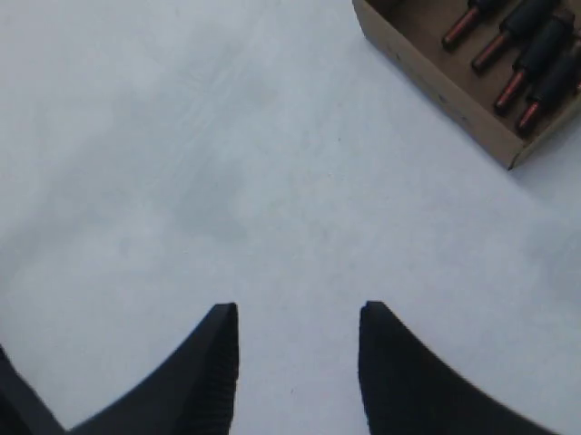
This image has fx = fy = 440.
> Does the point at (37,162) appear deeper in the image than the point at (471,259)?
Yes
> Need depth of the point at (221,38) from the camera. Round it.
0.41 meters
> What margin of depth does the point at (102,173) have over the point at (456,349)? Round it.
0.13 meters
> Estimate how far from the lens the point at (101,378) is. Round it.
0.39 meters
> Taking 1 meter as the threshold, is the point at (11,69) beyond it from the camera?
No
> Compute the norm of the vector from the point at (471,259) to the point at (221,38). Round it.
0.28 meters
